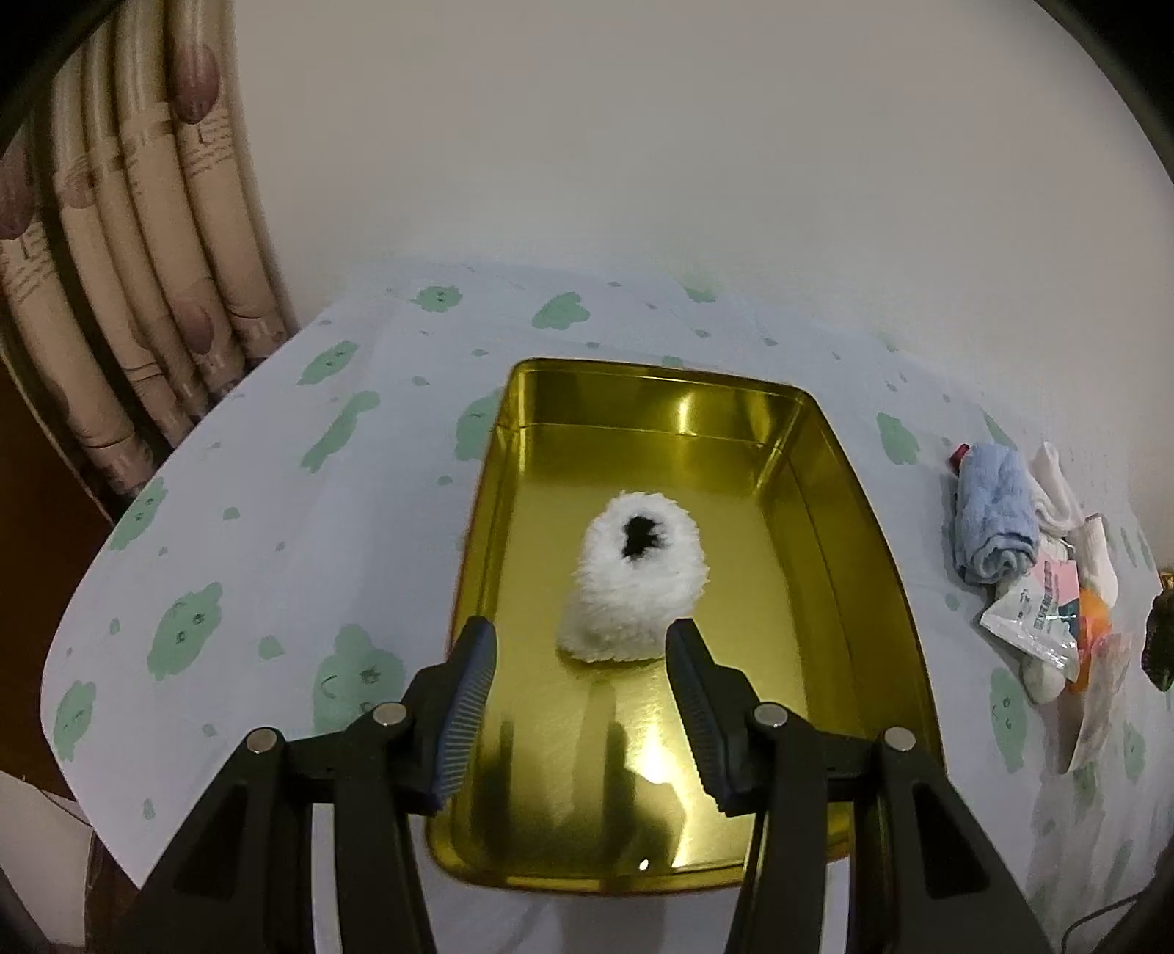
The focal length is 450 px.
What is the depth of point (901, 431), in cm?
27.0
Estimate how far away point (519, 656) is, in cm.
16.7
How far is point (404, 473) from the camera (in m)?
0.224
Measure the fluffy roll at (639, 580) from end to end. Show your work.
Physical span ≈ 6.0 cm
Edges: (617, 661), (663, 494)
Apparent span = sqrt((663 - 617)^2 + (661 - 494)^2) = 173 px
